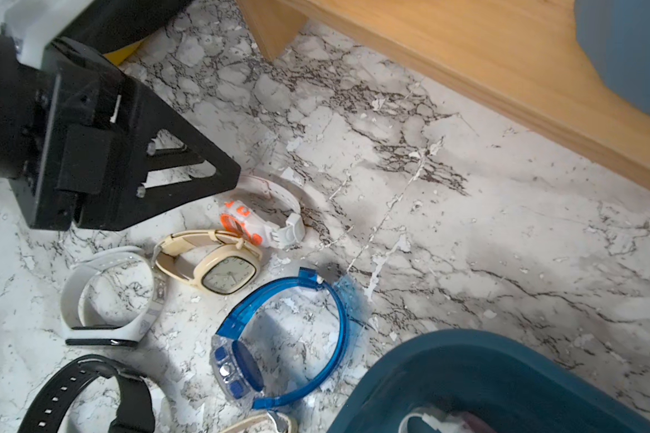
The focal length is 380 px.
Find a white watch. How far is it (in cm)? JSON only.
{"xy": [86, 331], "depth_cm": 23.0}
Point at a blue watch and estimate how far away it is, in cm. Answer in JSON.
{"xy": [235, 368], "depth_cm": 19.4}
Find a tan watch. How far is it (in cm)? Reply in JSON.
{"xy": [228, 268], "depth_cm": 22.5}
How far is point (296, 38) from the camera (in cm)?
30.7
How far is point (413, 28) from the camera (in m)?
0.187
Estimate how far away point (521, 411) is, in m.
0.183
